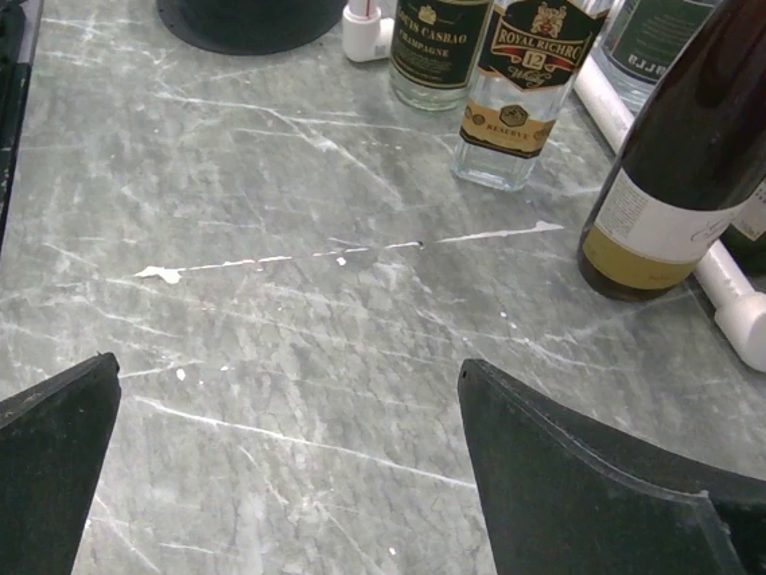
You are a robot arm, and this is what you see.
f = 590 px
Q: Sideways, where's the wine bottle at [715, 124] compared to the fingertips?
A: 21.6 cm to the right
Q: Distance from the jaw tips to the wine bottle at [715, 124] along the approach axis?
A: About 18.1 cm
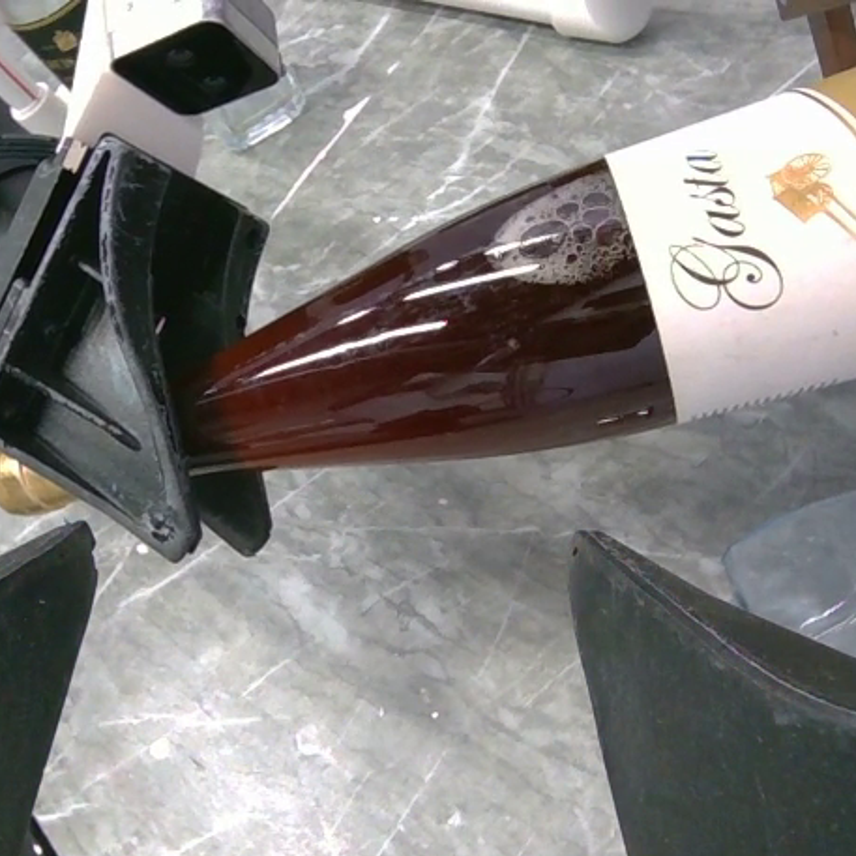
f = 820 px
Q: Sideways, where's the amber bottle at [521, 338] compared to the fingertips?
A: 4.6 cm to the right
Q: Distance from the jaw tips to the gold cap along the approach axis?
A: About 8.3 cm
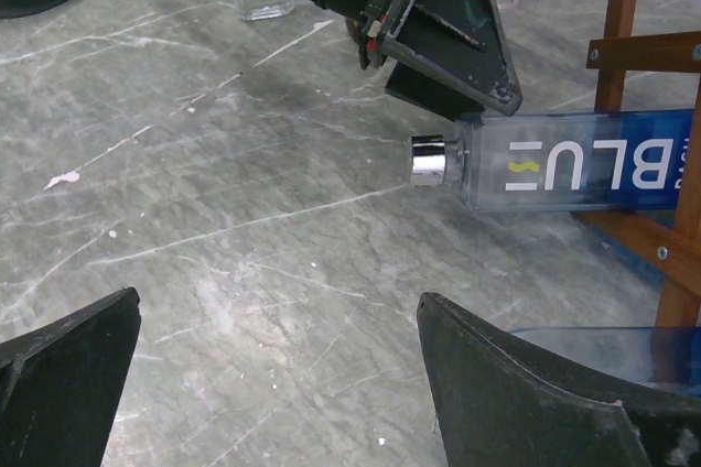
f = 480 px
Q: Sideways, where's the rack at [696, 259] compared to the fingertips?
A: 20.8 cm to the right
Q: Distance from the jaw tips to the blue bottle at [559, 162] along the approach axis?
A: About 14.0 cm
